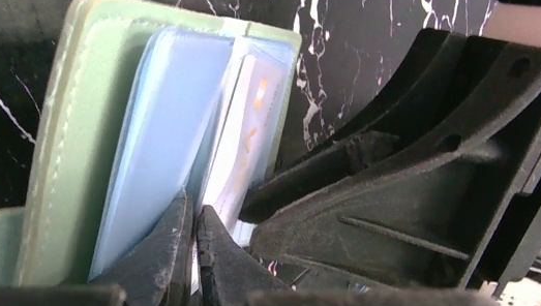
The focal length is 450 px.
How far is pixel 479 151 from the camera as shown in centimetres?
16.9

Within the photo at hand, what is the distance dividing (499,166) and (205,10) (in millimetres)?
119

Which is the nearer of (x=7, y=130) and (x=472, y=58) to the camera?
(x=7, y=130)

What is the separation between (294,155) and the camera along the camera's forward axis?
239mm

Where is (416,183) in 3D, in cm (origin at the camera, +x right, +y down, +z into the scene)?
(5.4, 1.2, 17.9)

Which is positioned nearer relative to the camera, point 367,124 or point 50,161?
point 50,161

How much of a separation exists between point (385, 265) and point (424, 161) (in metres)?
0.05

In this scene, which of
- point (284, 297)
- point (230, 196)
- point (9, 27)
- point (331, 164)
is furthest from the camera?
point (331, 164)

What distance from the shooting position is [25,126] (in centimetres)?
12.0

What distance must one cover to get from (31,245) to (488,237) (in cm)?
15.6

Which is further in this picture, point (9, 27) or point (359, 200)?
point (359, 200)

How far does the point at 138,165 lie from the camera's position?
10.6 centimetres

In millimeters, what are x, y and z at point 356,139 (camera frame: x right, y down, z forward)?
(36, -6, 198)

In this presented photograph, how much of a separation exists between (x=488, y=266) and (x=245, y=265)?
5.22 inches

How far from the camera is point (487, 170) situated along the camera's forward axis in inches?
6.90

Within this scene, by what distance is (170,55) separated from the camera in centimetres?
10.2

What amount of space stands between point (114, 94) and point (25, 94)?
40 millimetres

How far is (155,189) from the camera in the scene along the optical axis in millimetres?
118

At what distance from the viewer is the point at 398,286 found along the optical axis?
0.611ft

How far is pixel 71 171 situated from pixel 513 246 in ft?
0.54

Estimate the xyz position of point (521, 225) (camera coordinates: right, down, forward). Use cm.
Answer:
(9.1, 2.7, 17.9)

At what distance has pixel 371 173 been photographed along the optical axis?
17.5 centimetres

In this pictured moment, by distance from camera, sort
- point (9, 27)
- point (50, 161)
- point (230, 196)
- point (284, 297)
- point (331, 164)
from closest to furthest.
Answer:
point (284, 297)
point (50, 161)
point (9, 27)
point (230, 196)
point (331, 164)
